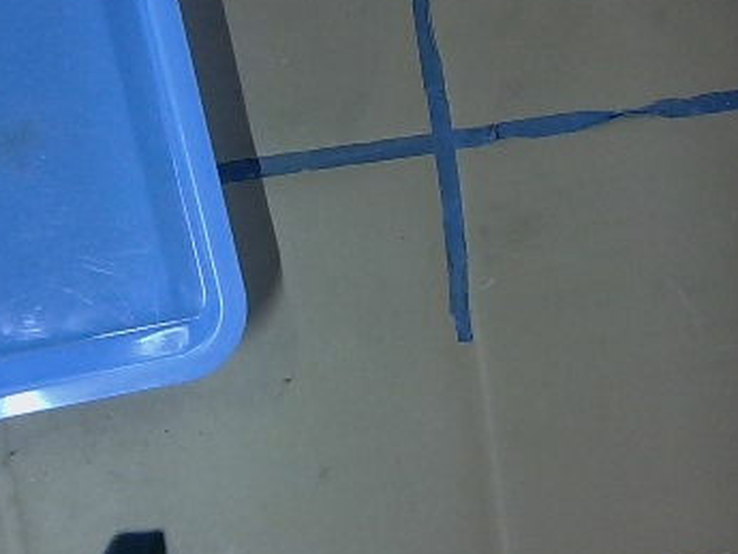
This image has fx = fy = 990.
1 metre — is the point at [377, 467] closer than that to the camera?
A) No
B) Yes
B
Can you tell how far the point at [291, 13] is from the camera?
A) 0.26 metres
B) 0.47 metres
B
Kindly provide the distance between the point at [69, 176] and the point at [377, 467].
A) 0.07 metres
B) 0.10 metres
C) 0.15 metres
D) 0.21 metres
D
